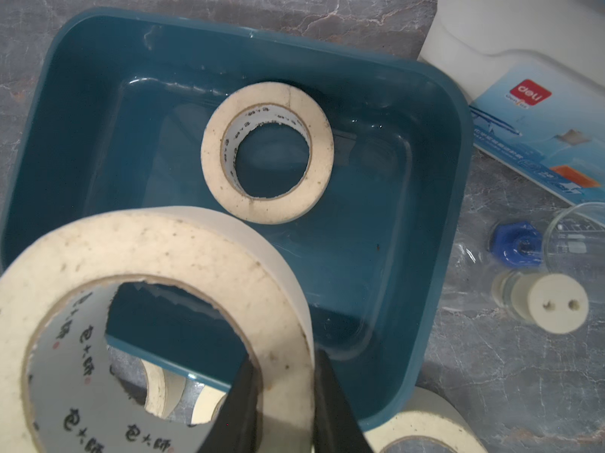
Determine the physical width of the art tape roll at x=266, y=102. 11.6 cm
Distance, the art tape roll at x=266, y=102 to the dark teal storage box at x=139, y=74? 15.6 cm
